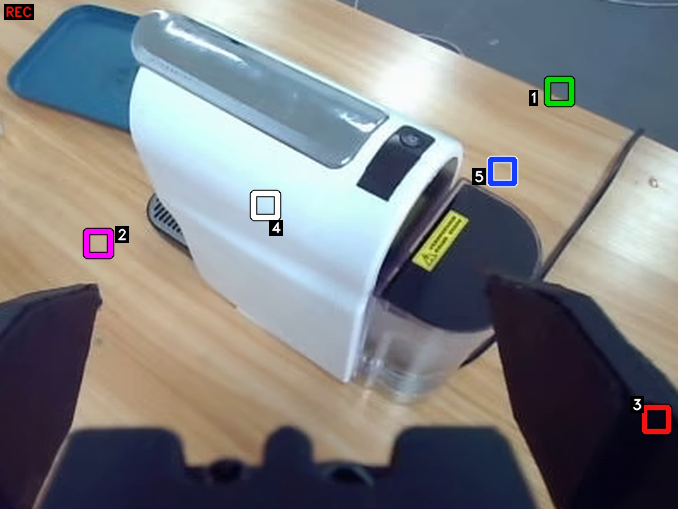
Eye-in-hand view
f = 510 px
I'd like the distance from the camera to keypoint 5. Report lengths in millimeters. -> 562 mm
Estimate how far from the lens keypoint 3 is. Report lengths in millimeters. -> 73 mm
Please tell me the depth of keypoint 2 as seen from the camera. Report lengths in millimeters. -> 497 mm
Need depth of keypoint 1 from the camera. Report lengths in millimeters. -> 1744 mm
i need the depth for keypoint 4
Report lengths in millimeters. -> 299 mm
